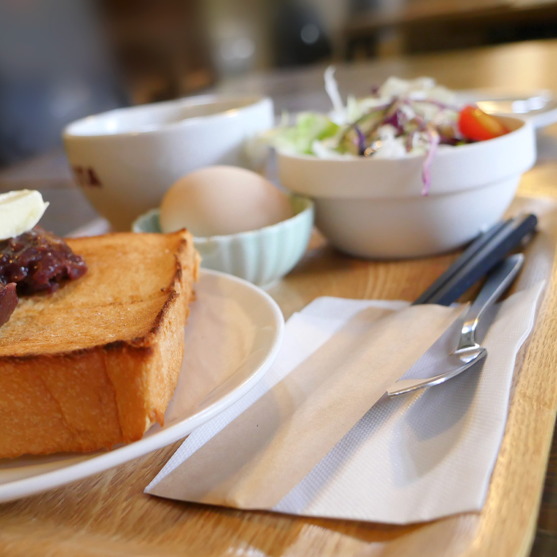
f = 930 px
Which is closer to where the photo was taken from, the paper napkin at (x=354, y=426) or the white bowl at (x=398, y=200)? The nearer one is the paper napkin.
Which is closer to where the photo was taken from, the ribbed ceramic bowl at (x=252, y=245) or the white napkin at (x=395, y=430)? The nearer one is the white napkin.
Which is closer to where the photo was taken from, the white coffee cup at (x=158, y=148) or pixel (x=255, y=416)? The nearer one is pixel (x=255, y=416).
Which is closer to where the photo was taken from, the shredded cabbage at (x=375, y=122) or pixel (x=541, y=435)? The nearer one is pixel (x=541, y=435).
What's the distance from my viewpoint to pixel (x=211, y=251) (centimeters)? Pixel (x=211, y=251) sits about 40.6 cm away.
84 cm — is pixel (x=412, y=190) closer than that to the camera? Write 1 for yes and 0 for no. 1
